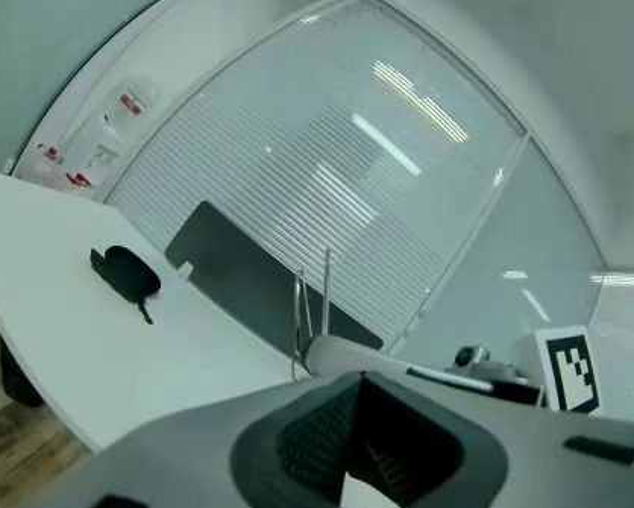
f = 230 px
Query: What's the depth to the spot at pixel (317,76)?
Result: Looks like 79.5 cm.
Query: Distance between the spot at pixel (317,76) and the spot at pixel (210,278) please
Result: Around 84.6 cm.
Query: I'd like the distance from the camera to the spot at pixel (205,161).
Result: Around 75.7 cm.
Query: Compute the depth of the spot at pixel (369,314) in camera coordinates.
Result: The spot at pixel (369,314) sits about 76.1 cm away.
Query: Say the depth of the spot at pixel (445,73).
Result: The spot at pixel (445,73) sits about 83.7 cm away.
Query: Range to the spot at pixel (210,278)?
Result: The camera is 71.2 cm from the spot at pixel (210,278).
